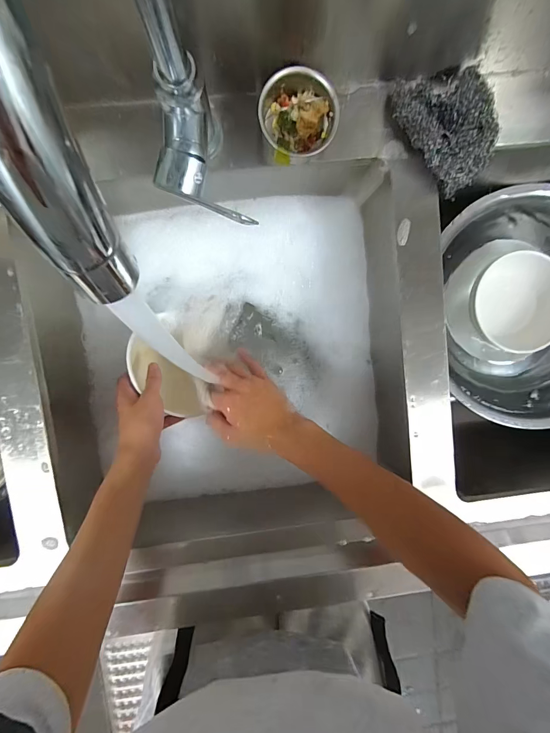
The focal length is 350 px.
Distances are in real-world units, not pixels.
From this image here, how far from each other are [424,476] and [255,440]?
0.663 feet

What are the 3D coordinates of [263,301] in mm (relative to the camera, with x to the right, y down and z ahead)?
(-16, -92, 493)

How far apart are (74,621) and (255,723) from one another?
0.17m

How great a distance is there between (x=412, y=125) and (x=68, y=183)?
37.1cm

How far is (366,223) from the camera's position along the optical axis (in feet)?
1.50

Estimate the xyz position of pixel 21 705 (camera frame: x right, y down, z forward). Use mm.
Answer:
(-177, 237, 242)

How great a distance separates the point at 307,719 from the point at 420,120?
1.677 feet

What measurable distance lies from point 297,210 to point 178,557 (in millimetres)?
489

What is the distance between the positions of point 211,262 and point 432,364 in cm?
31.2

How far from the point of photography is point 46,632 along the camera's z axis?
277 millimetres

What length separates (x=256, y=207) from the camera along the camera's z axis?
45.4cm

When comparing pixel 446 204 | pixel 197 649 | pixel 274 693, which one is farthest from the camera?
pixel 446 204

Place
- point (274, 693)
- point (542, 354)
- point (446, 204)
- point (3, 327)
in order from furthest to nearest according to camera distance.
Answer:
point (542, 354)
point (446, 204)
point (3, 327)
point (274, 693)

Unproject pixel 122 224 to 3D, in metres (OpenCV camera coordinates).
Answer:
(-0.207, -0.194, 0.472)

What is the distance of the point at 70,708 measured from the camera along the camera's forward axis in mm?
273

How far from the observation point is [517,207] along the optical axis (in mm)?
523

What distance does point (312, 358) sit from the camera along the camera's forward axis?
0.52m

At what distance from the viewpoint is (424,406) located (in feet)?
1.31

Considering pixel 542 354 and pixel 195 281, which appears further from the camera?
pixel 542 354

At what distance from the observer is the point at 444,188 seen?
1.212 ft

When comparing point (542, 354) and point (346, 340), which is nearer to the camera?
point (346, 340)

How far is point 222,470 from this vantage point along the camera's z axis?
1.701 feet

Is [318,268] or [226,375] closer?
[226,375]
